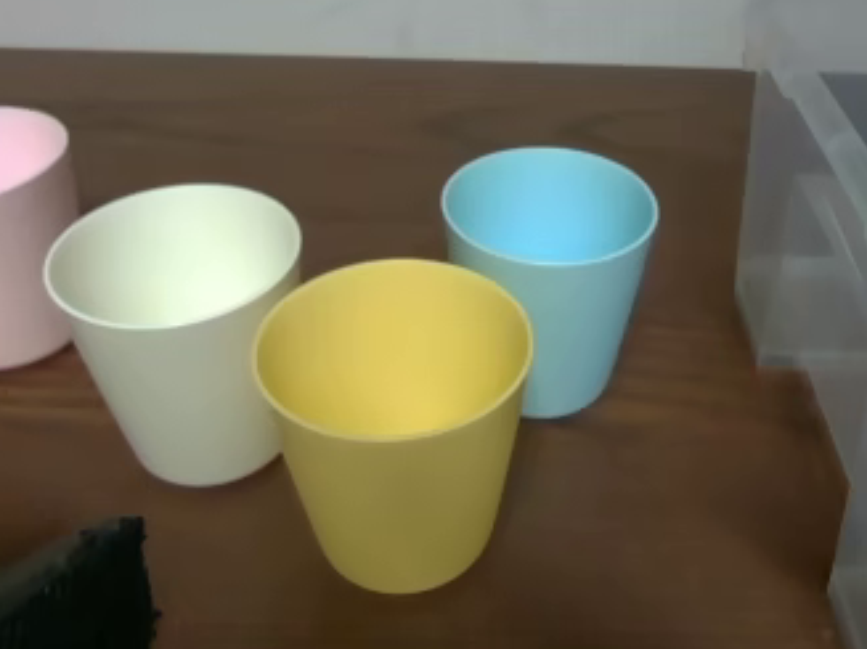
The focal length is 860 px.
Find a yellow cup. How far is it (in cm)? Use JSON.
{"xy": [393, 345], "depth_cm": 27.9}
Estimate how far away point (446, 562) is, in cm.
26.6
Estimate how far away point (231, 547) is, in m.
0.281
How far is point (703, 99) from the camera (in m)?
0.574
